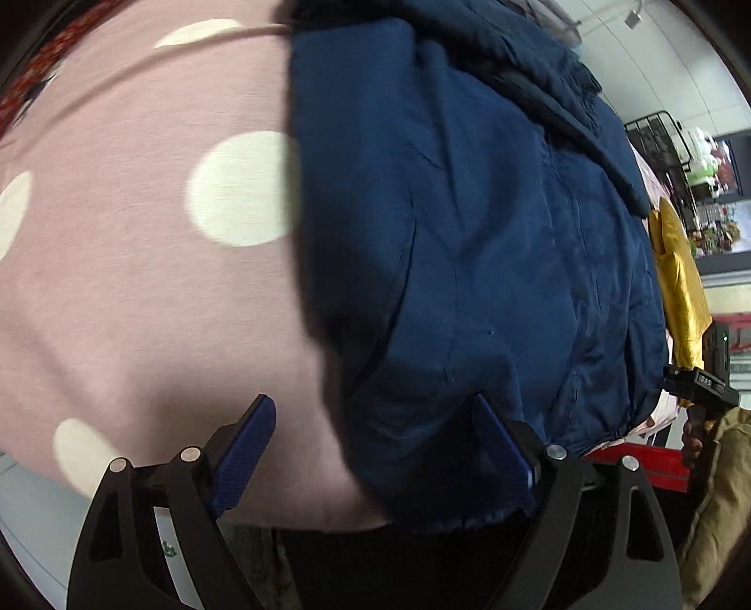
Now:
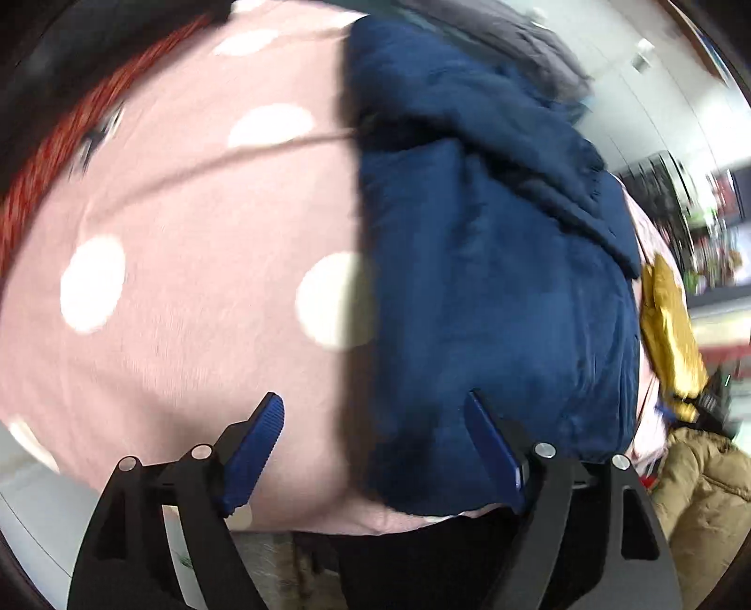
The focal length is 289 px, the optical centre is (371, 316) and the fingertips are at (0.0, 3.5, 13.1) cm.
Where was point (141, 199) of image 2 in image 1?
[59, 124]
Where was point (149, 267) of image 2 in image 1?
[55, 187]
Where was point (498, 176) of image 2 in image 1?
[463, 66]
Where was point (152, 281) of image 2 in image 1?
[54, 198]
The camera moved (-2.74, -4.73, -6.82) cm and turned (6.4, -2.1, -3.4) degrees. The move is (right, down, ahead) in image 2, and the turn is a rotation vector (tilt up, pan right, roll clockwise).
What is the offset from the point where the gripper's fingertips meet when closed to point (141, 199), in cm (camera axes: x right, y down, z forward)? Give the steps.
In image 1: (59, 124)
Lens distortion: too large to triangulate
Depth: about 16.2 cm
Right of the camera: about -18.6 cm
Down from the camera: about -9.5 cm
Offset = (right, down, depth) - fingertips = (-18.6, -9.5, 16.2) - (0.0, 3.5, 13.1) = (-18.6, -13.0, 3.1) cm
Would the fingertips close on that exact spot? no
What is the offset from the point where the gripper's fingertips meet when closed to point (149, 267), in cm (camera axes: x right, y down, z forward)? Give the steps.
In image 1: (55, 187)
Lens distortion: too large to triangulate
Depth: about 16.0 cm
Right of the camera: about -16.0 cm
Down from the camera: about -3.6 cm
Offset = (right, down, depth) - fingertips = (-16.0, -3.6, 16.0) - (0.0, 3.5, 13.1) = (-16.0, -7.1, 2.9) cm
Would the fingertips close on that exact spot? no
